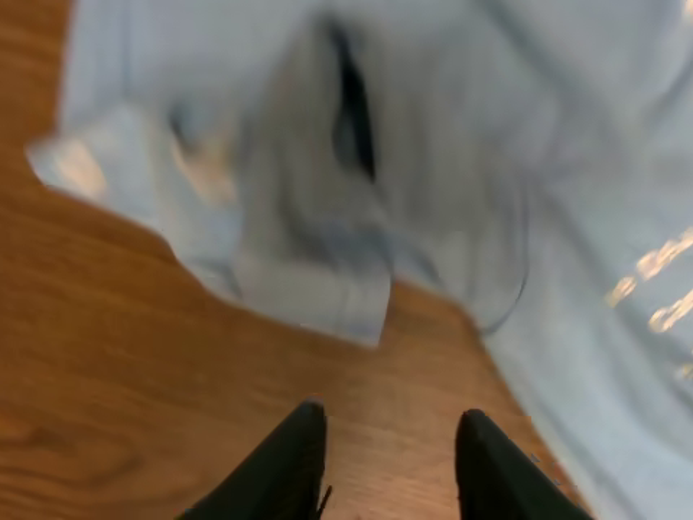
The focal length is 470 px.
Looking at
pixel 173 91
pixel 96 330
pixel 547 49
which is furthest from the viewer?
pixel 96 330

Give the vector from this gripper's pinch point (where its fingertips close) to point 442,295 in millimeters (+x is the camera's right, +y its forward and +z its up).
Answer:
(26, 74, 21)

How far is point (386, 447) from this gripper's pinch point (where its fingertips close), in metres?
0.10

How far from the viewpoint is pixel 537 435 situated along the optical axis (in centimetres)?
17.4

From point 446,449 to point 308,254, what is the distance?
0.09m

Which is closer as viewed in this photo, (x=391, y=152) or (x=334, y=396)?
(x=391, y=152)

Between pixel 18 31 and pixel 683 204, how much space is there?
236mm

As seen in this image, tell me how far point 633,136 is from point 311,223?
11.6 centimetres

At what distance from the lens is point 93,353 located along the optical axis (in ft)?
0.63

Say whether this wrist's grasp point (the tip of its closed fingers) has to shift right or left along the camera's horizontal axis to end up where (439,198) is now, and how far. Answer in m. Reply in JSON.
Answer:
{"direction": "right", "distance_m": 0.024}

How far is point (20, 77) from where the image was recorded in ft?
0.57

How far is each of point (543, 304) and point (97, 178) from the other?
167 mm

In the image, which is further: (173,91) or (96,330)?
(96,330)

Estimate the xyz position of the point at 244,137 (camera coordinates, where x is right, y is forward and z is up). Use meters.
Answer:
(-0.036, 0.173, 0.044)

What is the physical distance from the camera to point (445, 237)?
16.5 centimetres

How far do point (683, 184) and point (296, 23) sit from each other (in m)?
0.14

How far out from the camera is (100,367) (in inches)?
7.61

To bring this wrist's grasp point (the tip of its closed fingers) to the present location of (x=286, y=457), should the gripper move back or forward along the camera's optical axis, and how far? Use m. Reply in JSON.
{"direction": "back", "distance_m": 0.025}

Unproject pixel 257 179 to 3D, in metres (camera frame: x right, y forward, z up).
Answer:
(-0.032, 0.176, 0.029)

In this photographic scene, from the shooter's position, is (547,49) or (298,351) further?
(298,351)

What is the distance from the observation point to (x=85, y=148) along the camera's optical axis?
0.570 ft

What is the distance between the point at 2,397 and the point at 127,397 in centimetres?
5.2

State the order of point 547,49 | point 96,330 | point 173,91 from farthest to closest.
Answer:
point 96,330 > point 173,91 > point 547,49

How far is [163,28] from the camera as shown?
6.45 inches

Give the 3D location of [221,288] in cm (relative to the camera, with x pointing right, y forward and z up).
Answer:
(-4.6, 18.0, -1.0)

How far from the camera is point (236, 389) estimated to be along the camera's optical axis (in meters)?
0.19

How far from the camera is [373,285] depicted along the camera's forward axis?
0.17 metres
